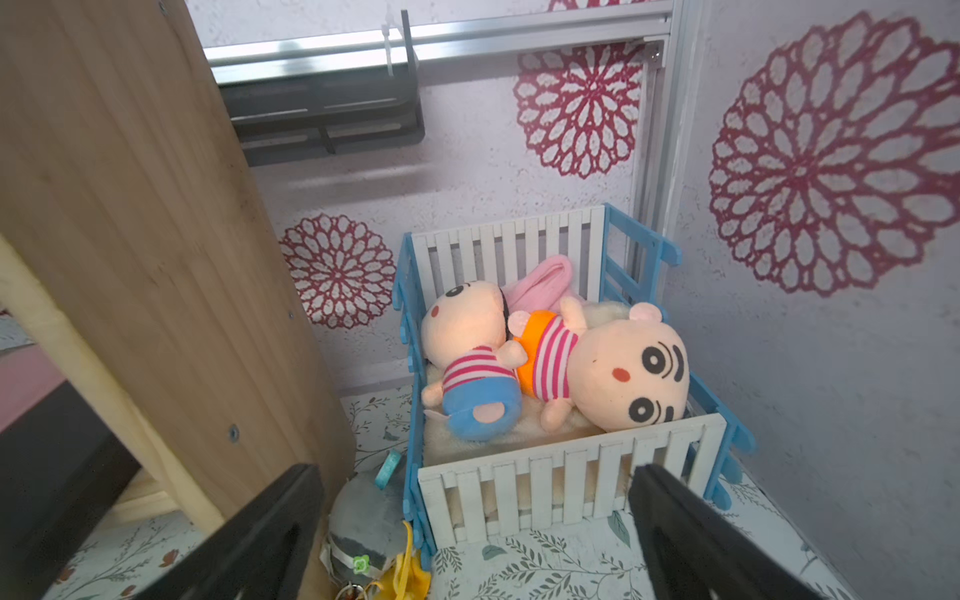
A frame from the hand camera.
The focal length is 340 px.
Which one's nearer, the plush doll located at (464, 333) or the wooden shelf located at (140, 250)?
the wooden shelf
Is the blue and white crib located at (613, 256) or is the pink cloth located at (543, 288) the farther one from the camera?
the blue and white crib
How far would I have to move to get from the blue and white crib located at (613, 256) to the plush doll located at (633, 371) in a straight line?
274 mm
